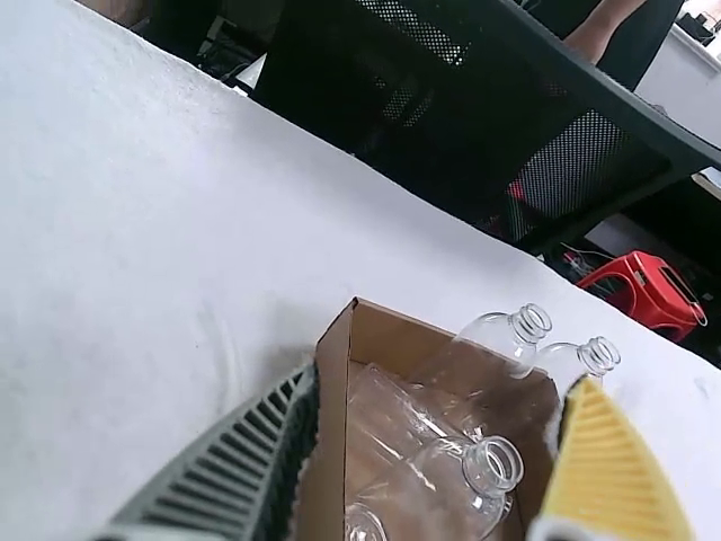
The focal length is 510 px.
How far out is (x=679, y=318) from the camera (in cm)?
159.3

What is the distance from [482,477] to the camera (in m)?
0.18

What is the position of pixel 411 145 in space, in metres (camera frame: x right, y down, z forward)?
(0.059, -0.145, 0.586)

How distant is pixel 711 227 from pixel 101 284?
2.34 m

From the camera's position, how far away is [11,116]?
311 millimetres

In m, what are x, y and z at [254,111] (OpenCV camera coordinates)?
(-0.096, -0.143, 0.455)

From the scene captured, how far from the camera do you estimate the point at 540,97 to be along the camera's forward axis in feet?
1.63

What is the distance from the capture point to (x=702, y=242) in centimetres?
208.0

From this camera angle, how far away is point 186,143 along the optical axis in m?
0.38

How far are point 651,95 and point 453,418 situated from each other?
6.975 feet

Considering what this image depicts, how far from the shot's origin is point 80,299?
0.851ft

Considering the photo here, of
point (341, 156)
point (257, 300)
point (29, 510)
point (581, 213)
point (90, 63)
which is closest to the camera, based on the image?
point (29, 510)

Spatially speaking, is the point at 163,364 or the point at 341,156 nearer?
the point at 163,364

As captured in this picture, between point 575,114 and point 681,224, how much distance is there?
1.90 metres

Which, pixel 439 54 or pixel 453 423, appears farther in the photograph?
pixel 439 54

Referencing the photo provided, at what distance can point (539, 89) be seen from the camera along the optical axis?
1.614ft

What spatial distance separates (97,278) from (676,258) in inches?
94.64

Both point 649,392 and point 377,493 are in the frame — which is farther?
point 649,392

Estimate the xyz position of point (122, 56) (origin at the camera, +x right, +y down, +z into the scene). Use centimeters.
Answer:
(-19.1, -17.2, 40.8)

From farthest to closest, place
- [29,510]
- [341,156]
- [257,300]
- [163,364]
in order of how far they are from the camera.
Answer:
[341,156] > [257,300] > [163,364] > [29,510]

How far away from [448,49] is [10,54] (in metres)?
0.37

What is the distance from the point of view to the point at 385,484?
0.912 ft

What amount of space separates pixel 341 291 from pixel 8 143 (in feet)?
0.72
